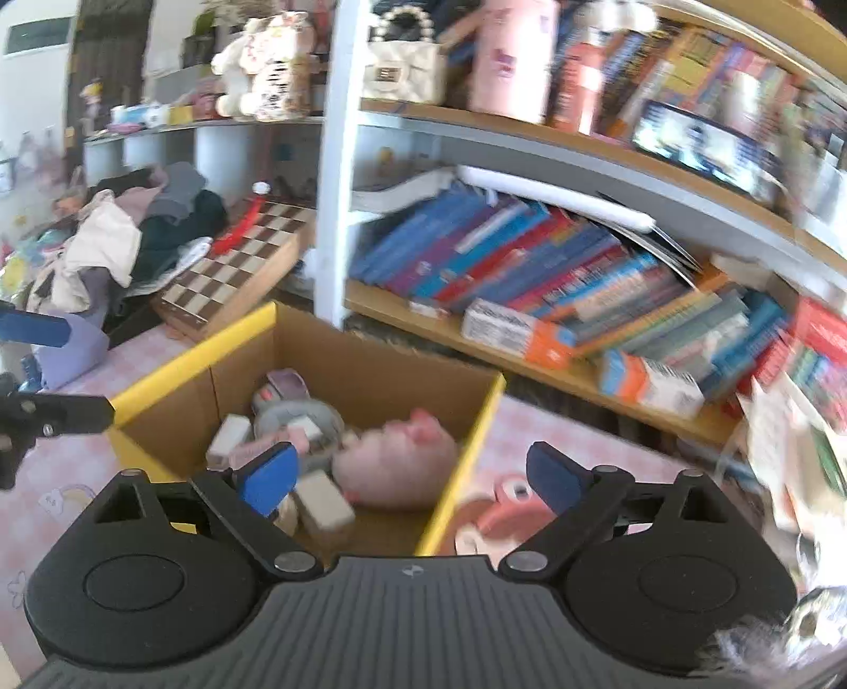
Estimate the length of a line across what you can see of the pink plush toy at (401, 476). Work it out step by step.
Real size ≈ 7.2 cm
Edge pixels: (381, 429), (415, 508)
Apparent size = √((415 − 381)² + (508 − 429)²) = 86 px
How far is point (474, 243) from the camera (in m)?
0.53
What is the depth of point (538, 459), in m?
0.13
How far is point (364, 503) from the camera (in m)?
0.31
